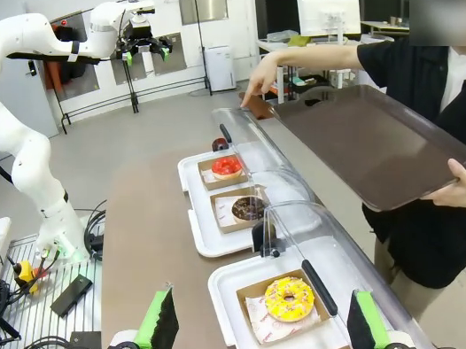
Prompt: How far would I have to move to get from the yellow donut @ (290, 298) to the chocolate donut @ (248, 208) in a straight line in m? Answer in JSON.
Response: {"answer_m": 0.271}

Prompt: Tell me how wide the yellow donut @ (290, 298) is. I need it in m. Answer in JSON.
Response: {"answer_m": 0.092}

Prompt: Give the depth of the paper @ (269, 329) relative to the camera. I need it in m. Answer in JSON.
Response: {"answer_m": 0.565}

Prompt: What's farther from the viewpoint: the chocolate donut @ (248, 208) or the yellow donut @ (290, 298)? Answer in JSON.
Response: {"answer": "chocolate donut"}

